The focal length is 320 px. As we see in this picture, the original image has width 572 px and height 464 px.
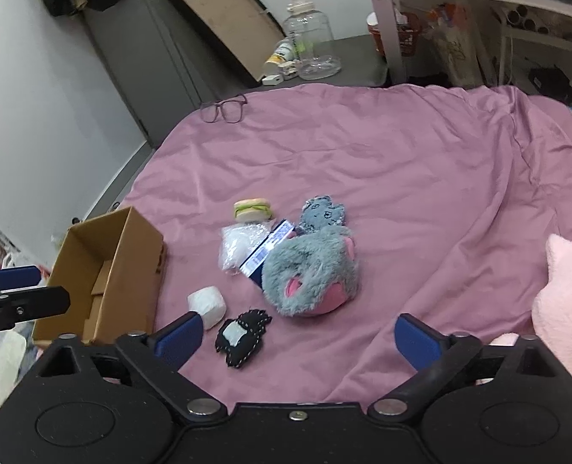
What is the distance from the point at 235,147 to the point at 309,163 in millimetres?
165

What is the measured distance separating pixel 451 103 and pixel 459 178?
19.4 centimetres

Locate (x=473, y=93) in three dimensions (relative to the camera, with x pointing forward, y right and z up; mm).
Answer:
(484, 350, 264)

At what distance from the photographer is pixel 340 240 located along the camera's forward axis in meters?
0.294

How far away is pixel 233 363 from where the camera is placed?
308mm

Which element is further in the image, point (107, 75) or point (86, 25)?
point (107, 75)

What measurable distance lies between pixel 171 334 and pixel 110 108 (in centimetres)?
176.9

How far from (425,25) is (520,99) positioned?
47.7cm

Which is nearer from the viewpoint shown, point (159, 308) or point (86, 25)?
point (159, 308)

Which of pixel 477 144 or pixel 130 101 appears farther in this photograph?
pixel 130 101

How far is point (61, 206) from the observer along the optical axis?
1.273 metres

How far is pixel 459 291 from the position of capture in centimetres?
27.9

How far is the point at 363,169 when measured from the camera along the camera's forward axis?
44.4 centimetres

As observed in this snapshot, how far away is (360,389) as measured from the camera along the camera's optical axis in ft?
0.817

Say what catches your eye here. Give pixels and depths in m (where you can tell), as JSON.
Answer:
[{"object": "fluffy grey plush", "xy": [310, 275], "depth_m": 0.286}, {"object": "white soft block", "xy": [208, 302], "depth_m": 0.350}, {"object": "open cardboard box", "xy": [118, 273], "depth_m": 0.348}, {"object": "blue-white packet", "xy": [268, 250], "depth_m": 0.333}, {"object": "clear plastic bag", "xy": [242, 243]}, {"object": "toy burger", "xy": [253, 209], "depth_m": 0.409}]

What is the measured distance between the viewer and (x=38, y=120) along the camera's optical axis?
3.525 feet

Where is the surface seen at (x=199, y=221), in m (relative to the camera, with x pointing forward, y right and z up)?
(0.483, -0.134, 0.016)

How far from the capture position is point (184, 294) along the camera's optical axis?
1.326 feet
